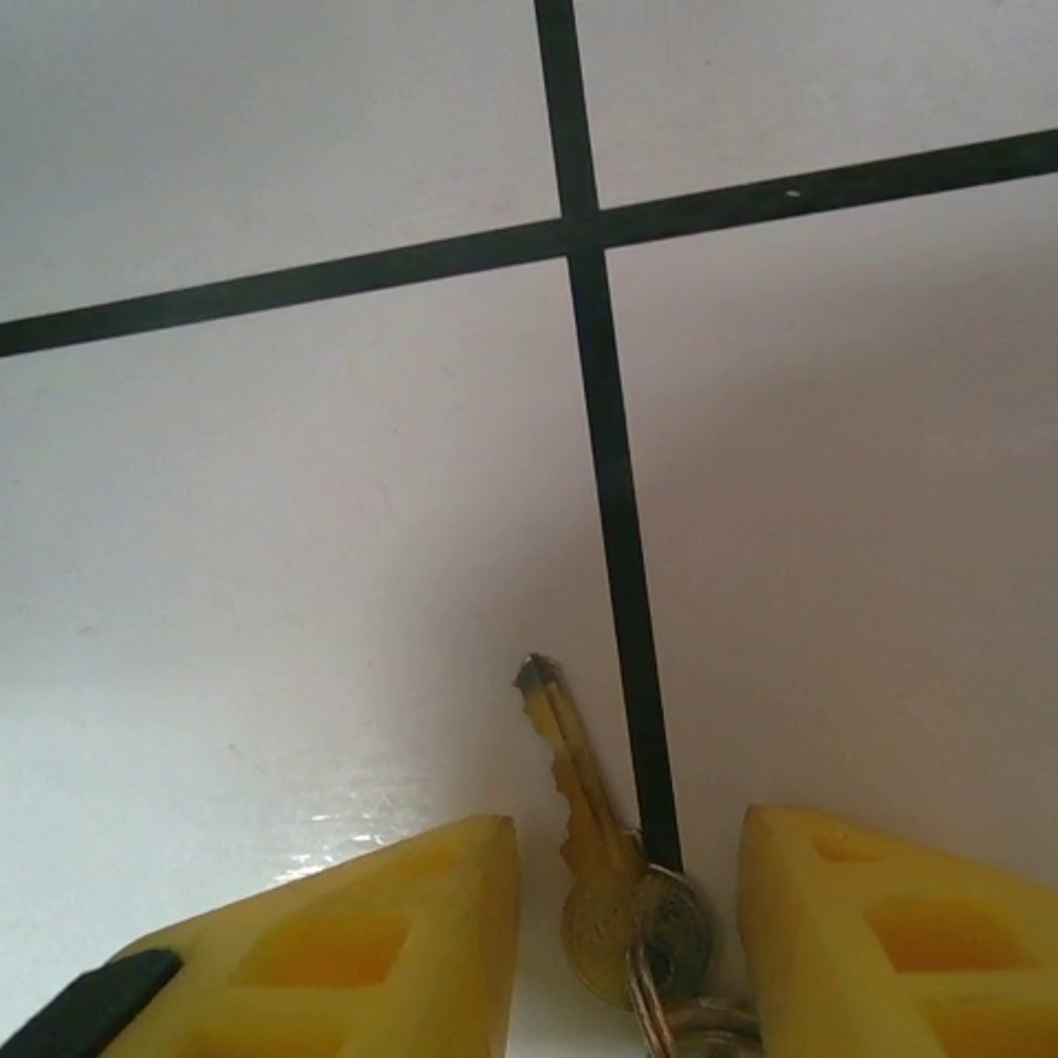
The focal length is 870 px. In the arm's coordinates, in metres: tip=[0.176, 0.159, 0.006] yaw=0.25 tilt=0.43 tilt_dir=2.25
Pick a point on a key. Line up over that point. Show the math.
Key: at (622, 902)
Spot straight below the gripper: (629, 859)
Gap right in the image ≈ -0.001 m
Gap up in the image ≈ -0.005 m
Image right, in the arm's axes = (cos(yaw), sin(yaw)) = (cos(0.25), sin(0.25)) = (0.969, 0.247)
Image up, in the arm's axes = (-sin(yaw), cos(yaw)) = (-0.247, 0.969)
Move = gap right × image right + gap up × image up = -0.001 × (0.969, 0.247) + (-0.005) × (-0.247, 0.969) = (0.000, -0.005) m
Goal = tip + move = (0.176, 0.159) + (0.000, -0.005) = (0.176, 0.154) m
Distance to move = √(0.000² + (-0.005)²) = 0.005 m
Already lined up (within 0.02 m)? 0.005 < 0.02, so yes
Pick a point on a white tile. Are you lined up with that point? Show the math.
White tile: at (710, 93)
Spot straight below the gripper: (629, 859)
Gap right in the image ≈ 0.010 m
Gap up in the image ≈ 0.078 m
Image right, in the arm's axes = (cos(yaw), sin(yaw)) = (cos(0.25), sin(0.25)) = (0.969, 0.247)
Image up, in the arm's axes = (-sin(yaw), cos(yaw)) = (-0.247, 0.969)
Move = gap right × image right + gap up × image up = 0.010 × (0.969, 0.247) + 0.078 × (-0.247, 0.969) = (-0.010, 0.078) m
Goal = tip + move = (0.176, 0.159) + (-0.010, 0.078) = (0.166, 0.237) m
Distance to move = √((-0.010)² + 0.078²) = 0.079 m
Lined up (within 0.02 m)? 0.079 ≥ 0.02, so no
